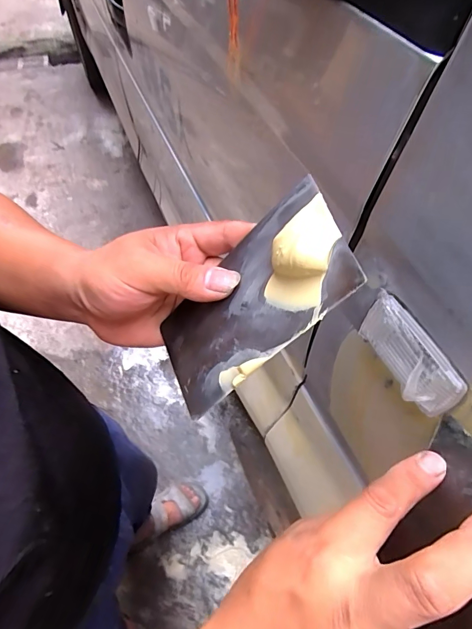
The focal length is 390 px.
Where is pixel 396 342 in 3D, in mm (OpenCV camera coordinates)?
(94, 16, 222)

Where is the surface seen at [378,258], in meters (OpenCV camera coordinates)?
(0.089, -0.035, 0.235)

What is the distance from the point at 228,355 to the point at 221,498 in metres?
1.083

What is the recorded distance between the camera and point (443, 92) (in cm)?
16.8

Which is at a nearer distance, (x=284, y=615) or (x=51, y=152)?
(x=284, y=615)

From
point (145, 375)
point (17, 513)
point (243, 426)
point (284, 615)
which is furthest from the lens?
point (145, 375)

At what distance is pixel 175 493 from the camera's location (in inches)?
45.57

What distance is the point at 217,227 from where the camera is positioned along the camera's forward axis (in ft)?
0.788

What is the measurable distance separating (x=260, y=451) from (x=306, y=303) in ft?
1.955

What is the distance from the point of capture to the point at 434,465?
0.208 m

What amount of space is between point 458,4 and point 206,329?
0.200 meters

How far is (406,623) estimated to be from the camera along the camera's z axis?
0.505ft

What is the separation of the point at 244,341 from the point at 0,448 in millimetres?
167

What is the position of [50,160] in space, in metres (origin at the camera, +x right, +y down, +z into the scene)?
(-1.057, -0.889, 2.244)

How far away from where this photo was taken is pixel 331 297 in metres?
0.189

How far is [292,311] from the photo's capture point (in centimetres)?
20.3

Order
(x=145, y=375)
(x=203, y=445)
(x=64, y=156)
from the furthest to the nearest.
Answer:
(x=64, y=156) > (x=145, y=375) > (x=203, y=445)

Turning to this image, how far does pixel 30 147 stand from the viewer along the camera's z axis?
2.320 m

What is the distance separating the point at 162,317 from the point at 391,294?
0.496 feet

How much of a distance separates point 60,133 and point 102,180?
57.6cm

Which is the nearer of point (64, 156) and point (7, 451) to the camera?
point (7, 451)

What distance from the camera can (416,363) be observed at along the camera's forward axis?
21.1 centimetres

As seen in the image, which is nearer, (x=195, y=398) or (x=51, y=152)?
(x=195, y=398)
